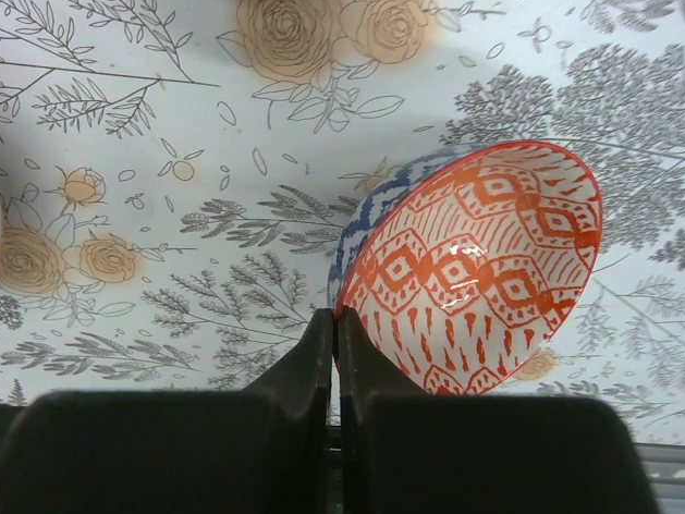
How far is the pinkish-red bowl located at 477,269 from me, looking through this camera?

20.0 centimetres

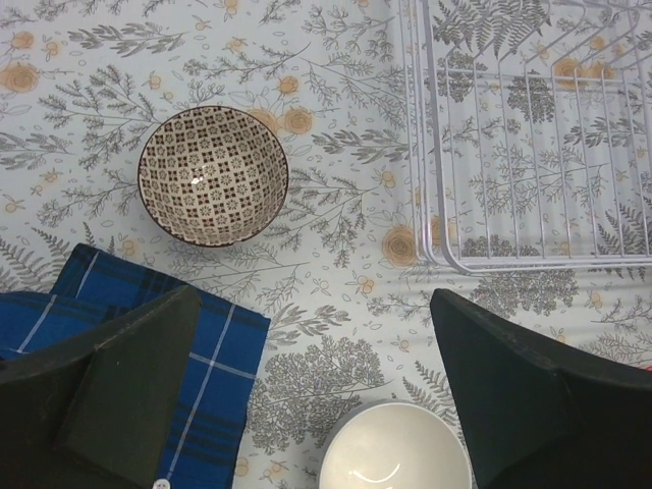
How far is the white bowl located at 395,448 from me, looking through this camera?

35.9 centimetres

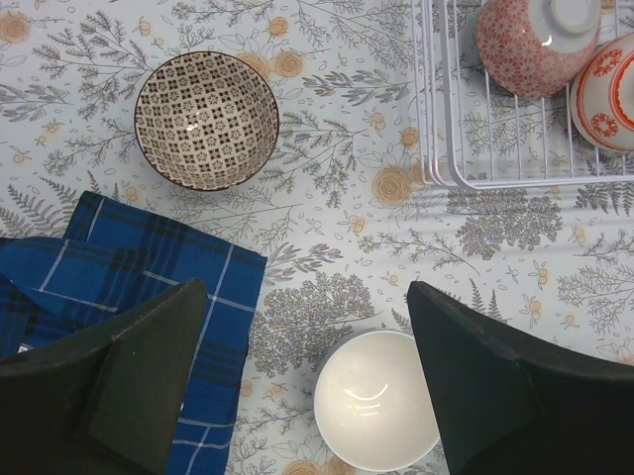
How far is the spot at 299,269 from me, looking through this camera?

38.3 centimetres

